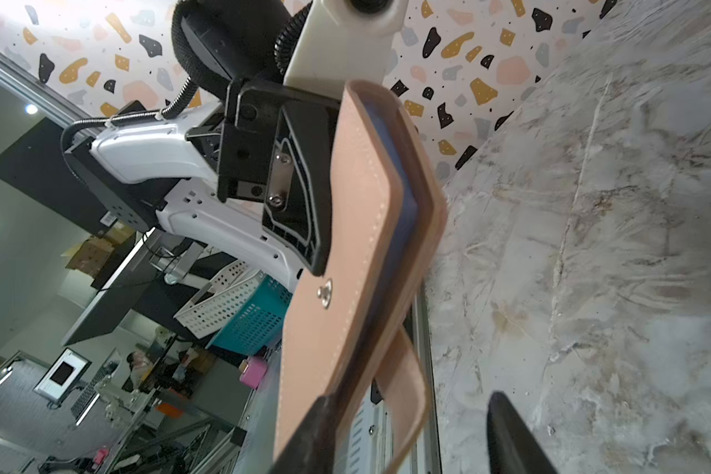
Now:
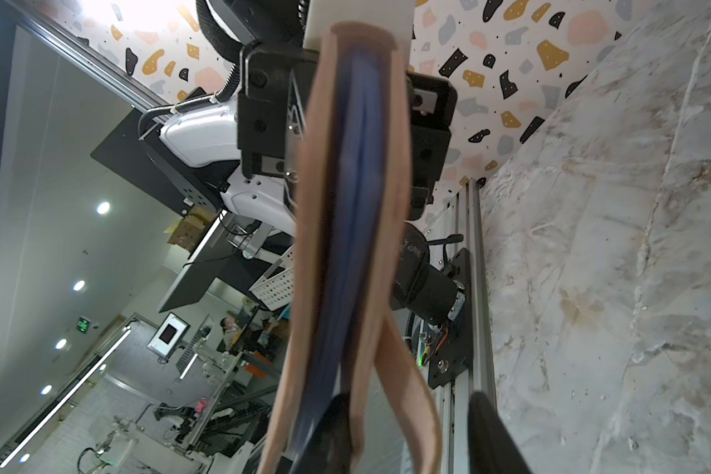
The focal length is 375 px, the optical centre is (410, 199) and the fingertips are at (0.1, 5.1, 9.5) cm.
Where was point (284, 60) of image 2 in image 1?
[275, 97]
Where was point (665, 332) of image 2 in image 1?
[575, 333]
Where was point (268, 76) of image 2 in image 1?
[257, 110]
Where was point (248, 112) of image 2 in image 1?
[232, 141]
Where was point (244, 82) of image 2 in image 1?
[232, 113]
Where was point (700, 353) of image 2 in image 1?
[600, 349]
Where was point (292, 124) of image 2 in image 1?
[280, 154]
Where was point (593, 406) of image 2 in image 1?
[519, 402]
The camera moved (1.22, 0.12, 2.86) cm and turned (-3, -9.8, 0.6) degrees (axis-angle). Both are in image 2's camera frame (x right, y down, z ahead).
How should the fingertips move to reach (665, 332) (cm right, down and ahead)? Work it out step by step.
Match in image 1: (575, 333)
Lens distortion: small, but non-square pixels can throw off triangulation
Depth by eye ≈ 25.2 cm
Right of the camera ≈ 17.2 cm
Down from the camera ≈ 8.3 cm
Offset = (right, down, depth) - fingertips = (17.2, 8.3, 25.2) - (0.1, 5.1, 9.5) = (17.1, 3.2, 15.7) cm
If I closed now, would that point be between the fingertips? no
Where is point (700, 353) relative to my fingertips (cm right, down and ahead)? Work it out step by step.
Match in image 1: (600, 349)
Lens distortion: small
Without the rotation = (600, 349) rotated by (3, 9.8, -0.6) degrees = (686, 339)
Shift in x = 686 - 700 = -14 px
Pixels from centre = 686 - 410 = 276 px
Depth = (focal length · move right - pixels from centre · move ahead) / shift = (375 · 1.22 - 276 · 2.86) / (-14) = (457.5 - 789.36) / (-14) = -331.86 / (-14) = 23.7 cm
Right of the camera ≈ 18.4 cm
Down from the camera ≈ 9.1 cm
Offset = (right, down, depth) - fingertips = (18.4, 9.1, 23.7) - (0.1, 5.1, 9.5) = (18.3, 4.0, 14.2) cm
If I closed now, would that point be between the fingertips? no
